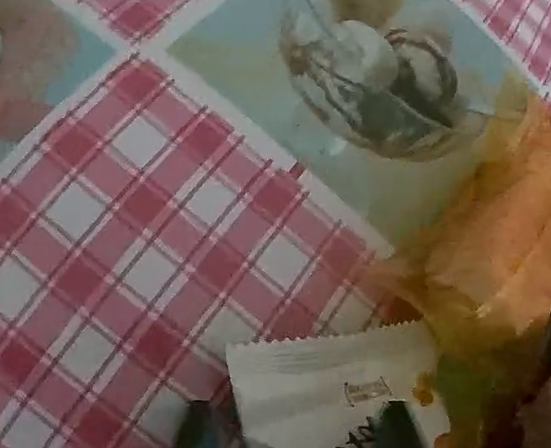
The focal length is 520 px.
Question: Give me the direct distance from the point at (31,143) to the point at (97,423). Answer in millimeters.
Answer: It's about 76 mm.

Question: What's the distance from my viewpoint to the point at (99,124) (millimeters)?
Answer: The point at (99,124) sits about 137 mm away.

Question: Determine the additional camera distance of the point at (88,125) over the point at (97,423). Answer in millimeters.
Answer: The point at (88,125) sits 20 mm further back.

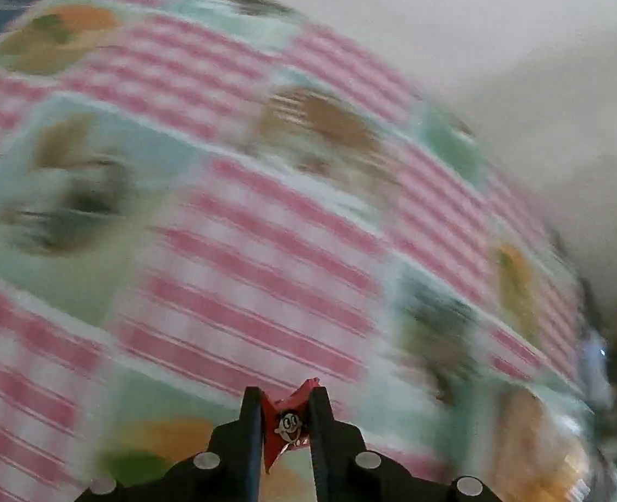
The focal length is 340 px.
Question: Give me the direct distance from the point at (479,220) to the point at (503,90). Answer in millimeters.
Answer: It's about 170 mm.

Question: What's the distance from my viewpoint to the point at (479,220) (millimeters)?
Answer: The point at (479,220) sits about 286 mm away.

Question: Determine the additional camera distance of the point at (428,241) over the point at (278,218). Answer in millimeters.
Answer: The point at (428,241) sits 56 mm further back.

